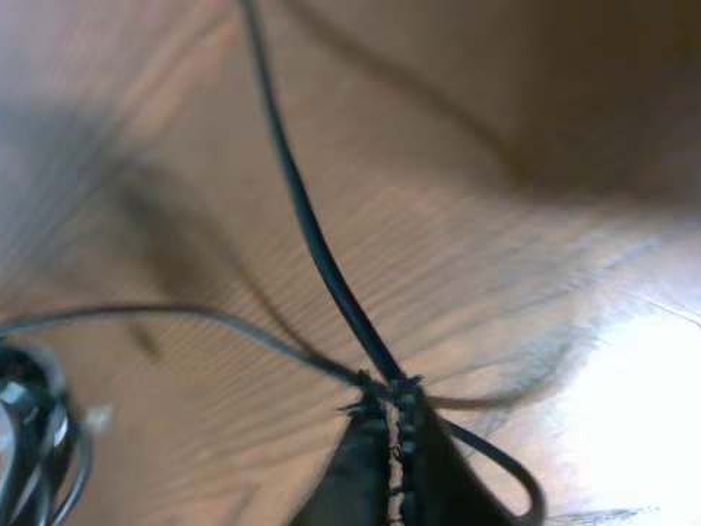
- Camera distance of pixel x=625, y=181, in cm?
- 13.4 centimetres
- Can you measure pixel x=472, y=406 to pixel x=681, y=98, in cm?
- 12.2 centimetres
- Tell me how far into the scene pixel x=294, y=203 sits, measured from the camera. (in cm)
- 20.6 centimetres
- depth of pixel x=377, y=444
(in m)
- 0.075 metres
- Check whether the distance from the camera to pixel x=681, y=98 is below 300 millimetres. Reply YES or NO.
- YES
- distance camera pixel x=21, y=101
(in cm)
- 31.7 centimetres
